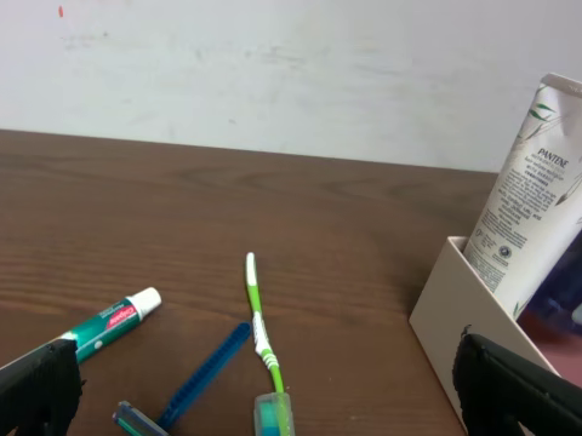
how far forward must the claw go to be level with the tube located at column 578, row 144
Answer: 14.2cm
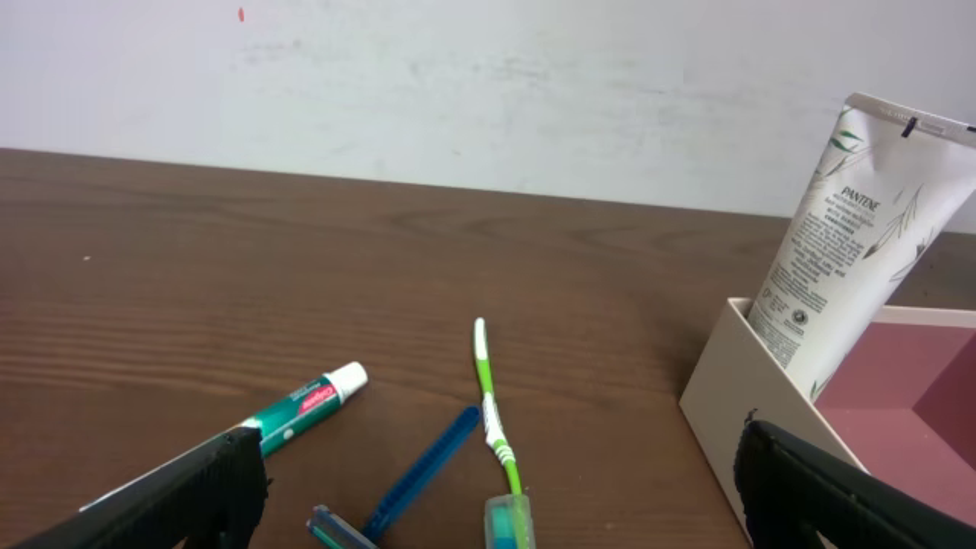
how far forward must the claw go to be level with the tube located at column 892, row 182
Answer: 14.2cm
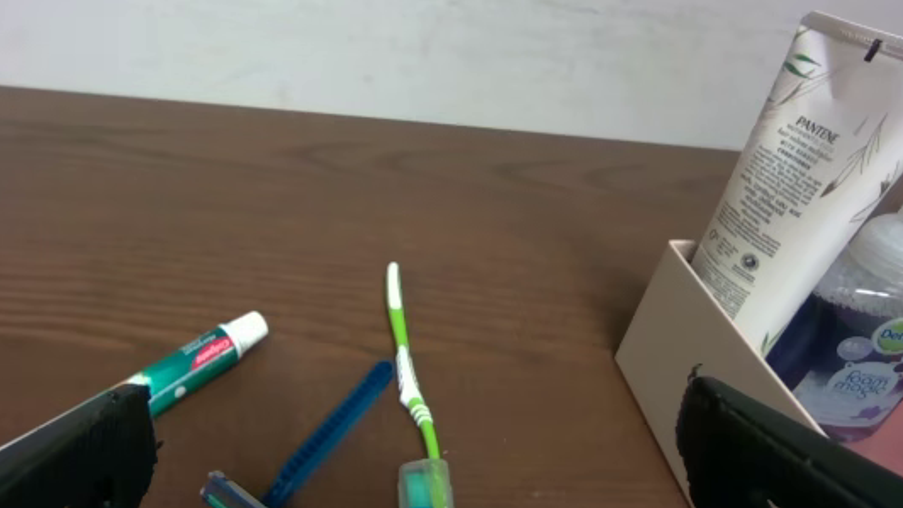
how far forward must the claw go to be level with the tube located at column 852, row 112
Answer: 14.1cm
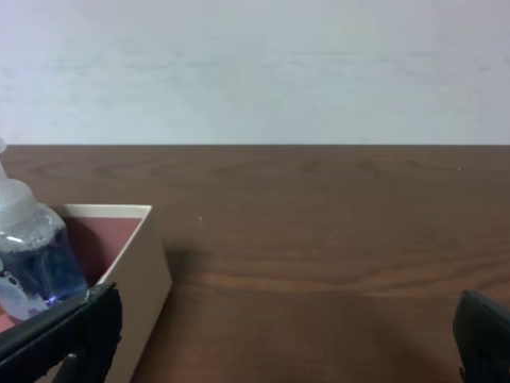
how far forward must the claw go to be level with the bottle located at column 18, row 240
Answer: 12.7cm
